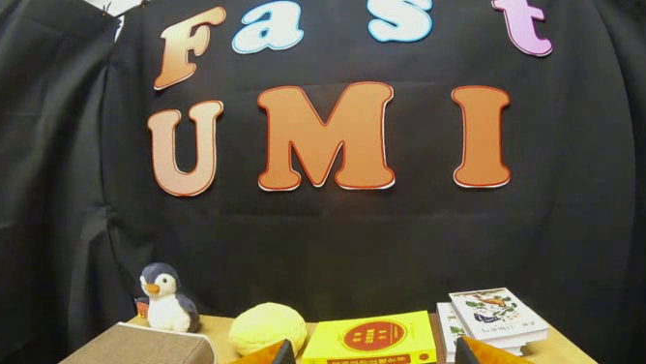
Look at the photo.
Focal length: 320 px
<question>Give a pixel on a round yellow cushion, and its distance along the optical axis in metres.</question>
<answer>x=267, y=327, 0.56 m</answer>
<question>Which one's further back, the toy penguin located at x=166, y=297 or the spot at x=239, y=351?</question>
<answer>The toy penguin located at x=166, y=297</answer>
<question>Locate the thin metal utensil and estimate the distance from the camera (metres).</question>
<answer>Can't see any thin metal utensil</answer>
